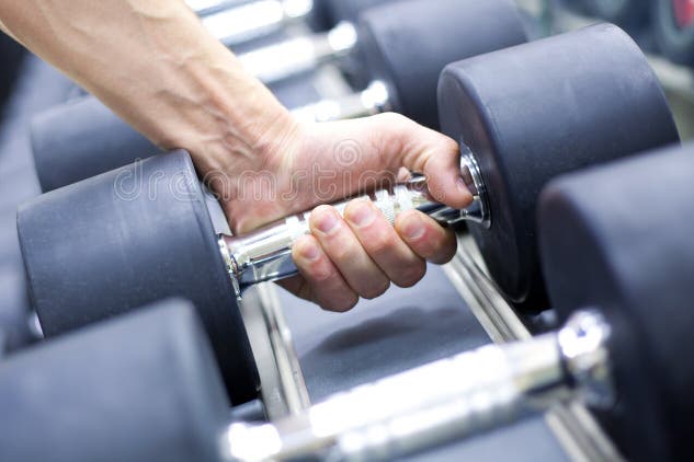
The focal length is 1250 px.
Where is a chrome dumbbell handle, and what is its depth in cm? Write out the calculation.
Location: (284, 232)
Endpoints: (225, 263), (481, 184)
Apparent size = sqrt((481 - 225)^2 + (263 - 184)^2) = 268 px
True size ≈ 14.3 cm
Depth = focal length * true size / apparent size = 1250 * 14.3 / 268 = 66.7 cm
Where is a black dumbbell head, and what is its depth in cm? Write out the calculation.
Location: (548, 129)
Endpoints: (478, 243), (614, 26)
Apparent size = sqrt((614 - 478)^2 + (243 - 26)^2) = 256 px
True size ≈ 12.6 cm
Depth = focal length * true size / apparent size = 1250 * 12.6 / 256 = 61.5 cm
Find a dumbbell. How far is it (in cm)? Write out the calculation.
Location: (478, 112)
Endpoints: (34, 292), (664, 101)
Apparent size = sqrt((664 - 34)^2 + (292 - 101)^2) = 658 px
True size ≈ 32.3 cm
Depth = focal length * true size / apparent size = 1250 * 32.3 / 658 = 61.4 cm
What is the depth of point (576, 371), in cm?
53.2
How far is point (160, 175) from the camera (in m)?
0.633
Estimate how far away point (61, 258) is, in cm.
61.1
